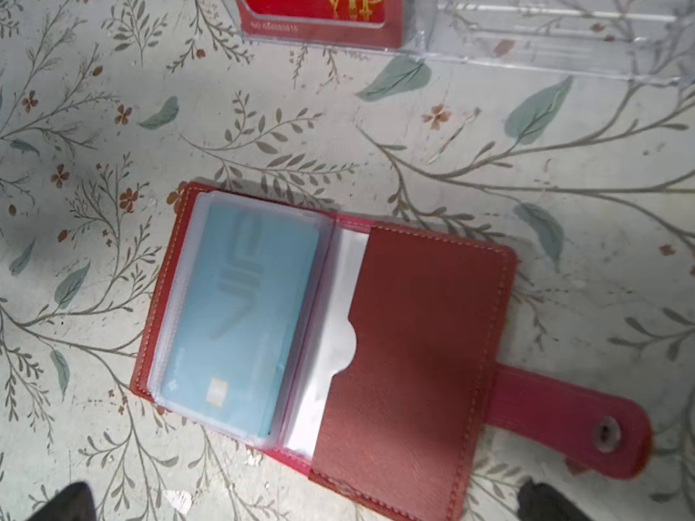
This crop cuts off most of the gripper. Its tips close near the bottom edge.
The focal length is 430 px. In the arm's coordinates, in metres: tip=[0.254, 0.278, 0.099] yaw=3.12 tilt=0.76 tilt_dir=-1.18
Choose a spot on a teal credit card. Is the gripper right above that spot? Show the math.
Teal credit card: pixel (257, 245)
Where the gripper would land: (380, 444)
Error right in the picture ≈ -0.050 m
Error up in the picture ≈ 0.077 m
Picture right, in the arm's axes = (cos(yaw), sin(yaw)) = (cos(3.12), sin(3.12)) = (-1.000, 0.022)
Picture up, in the arm's axes = (-sin(yaw), cos(yaw)) = (-0.022, -1.000)
Move = error right · picture right + error up · picture up = -0.050 · (-1.000, 0.022) + 0.077 · (-0.022, -1.000) = (0.048, -0.078) m
Target = tip + move = (0.254, 0.278) + (0.048, -0.078) = (0.302, 0.200) m
Length of the move = √(0.048² + (-0.078)²) = 0.092 m
Lined up (within 0.02 m)? 0.092 ≥ 0.02, so no
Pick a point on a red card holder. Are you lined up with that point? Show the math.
Red card holder: pixel (420, 387)
Where the gripper would land: (380, 444)
Error right in the picture ≈ 0.017 m
Error up in the picture ≈ 0.020 m
Picture right, in the arm's axes = (cos(yaw), sin(yaw)) = (cos(3.12), sin(3.12)) = (-1.000, 0.022)
Picture up, in the arm's axes = (-sin(yaw), cos(yaw)) = (-0.022, -1.000)
Move = error right · picture right + error up · picture up = 0.017 · (-1.000, 0.022) + 0.020 · (-0.022, -1.000) = (-0.017, -0.020) m
Target = tip + move = (0.254, 0.278) + (-0.017, -0.020) = (0.237, 0.258) m
Length of the move = √((-0.017)² + (-0.020)²) = 0.026 m
Lined up (within 0.02 m)? 0.026 ≥ 0.02, so no
